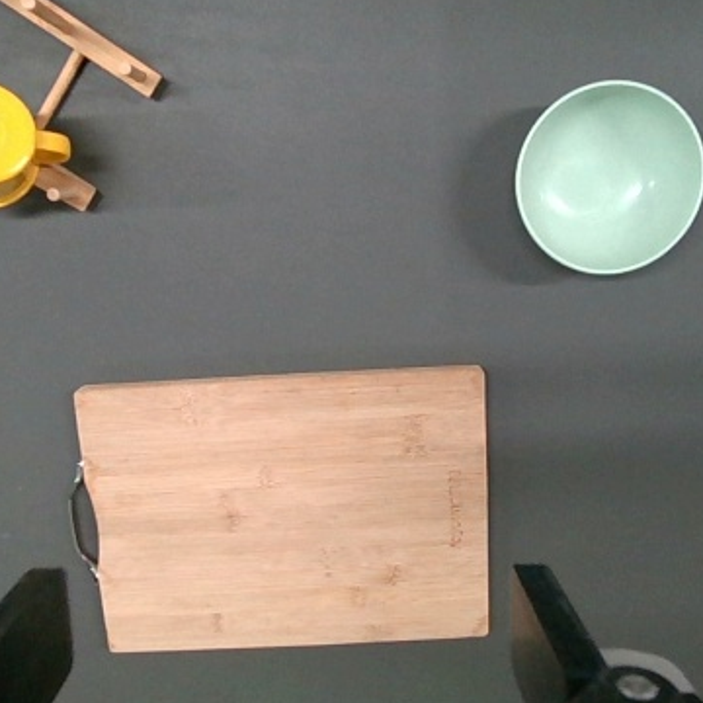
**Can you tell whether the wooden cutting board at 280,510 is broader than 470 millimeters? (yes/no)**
No

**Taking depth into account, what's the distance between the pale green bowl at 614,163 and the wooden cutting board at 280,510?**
380 millimeters

